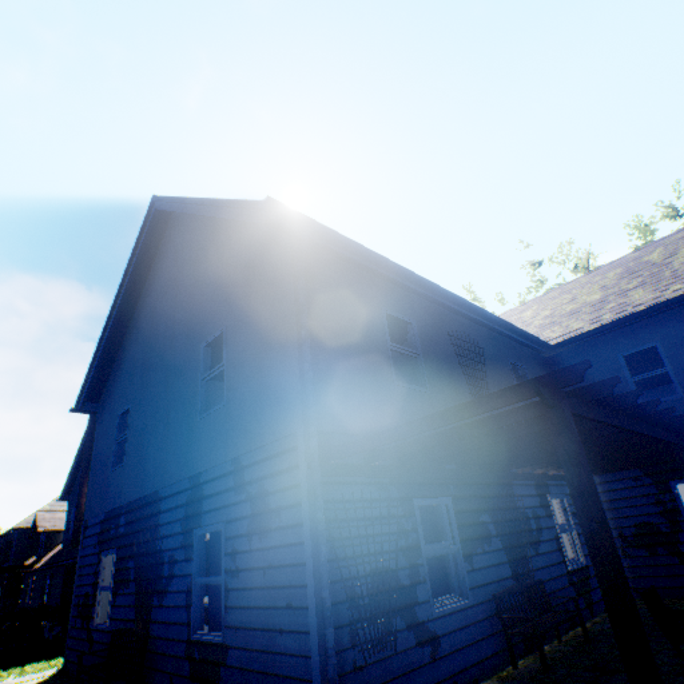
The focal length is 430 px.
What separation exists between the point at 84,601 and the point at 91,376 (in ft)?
19.9

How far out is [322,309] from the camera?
6.97m

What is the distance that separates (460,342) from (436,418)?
5.58 metres

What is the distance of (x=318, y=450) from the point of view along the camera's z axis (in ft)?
18.9

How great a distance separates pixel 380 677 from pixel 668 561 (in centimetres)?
919

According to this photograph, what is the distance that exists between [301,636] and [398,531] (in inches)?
76.4

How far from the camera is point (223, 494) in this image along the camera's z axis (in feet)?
22.5

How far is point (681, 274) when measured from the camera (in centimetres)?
1211

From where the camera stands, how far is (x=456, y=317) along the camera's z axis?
10.2m

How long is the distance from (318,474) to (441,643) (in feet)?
10.1

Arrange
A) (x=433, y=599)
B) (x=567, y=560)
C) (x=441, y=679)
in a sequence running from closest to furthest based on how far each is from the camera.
(x=441, y=679) < (x=433, y=599) < (x=567, y=560)

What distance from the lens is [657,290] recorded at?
12102mm

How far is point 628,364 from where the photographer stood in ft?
63.8

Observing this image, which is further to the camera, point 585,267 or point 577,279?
point 585,267

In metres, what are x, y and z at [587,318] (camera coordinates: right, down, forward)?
(7.75, -0.73, 13.41)

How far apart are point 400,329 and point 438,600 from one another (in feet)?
19.5

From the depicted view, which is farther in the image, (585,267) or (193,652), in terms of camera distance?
(585,267)

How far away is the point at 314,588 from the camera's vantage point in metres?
4.89

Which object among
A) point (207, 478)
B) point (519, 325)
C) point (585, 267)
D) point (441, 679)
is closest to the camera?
point (441, 679)

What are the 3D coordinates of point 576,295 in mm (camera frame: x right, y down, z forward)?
(8947, -1750, 16204)

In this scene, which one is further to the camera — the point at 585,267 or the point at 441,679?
the point at 585,267

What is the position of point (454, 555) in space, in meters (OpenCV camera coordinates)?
(1.85, 3.50, 6.90)

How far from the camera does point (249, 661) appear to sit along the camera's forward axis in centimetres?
547
